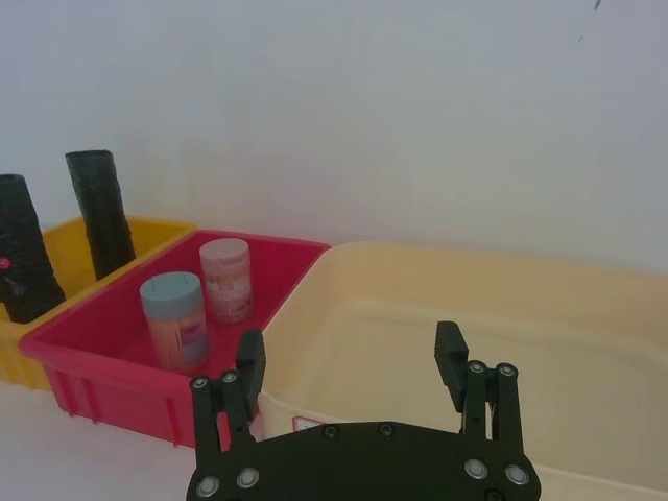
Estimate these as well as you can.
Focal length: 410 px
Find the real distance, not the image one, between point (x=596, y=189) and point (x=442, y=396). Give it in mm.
247 millimetres
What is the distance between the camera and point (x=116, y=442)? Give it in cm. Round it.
30 centimetres
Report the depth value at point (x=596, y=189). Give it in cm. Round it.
39 centimetres
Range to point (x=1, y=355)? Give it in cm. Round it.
33 centimetres
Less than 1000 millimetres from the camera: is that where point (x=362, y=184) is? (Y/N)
Y
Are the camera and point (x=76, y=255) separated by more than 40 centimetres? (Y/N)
Y
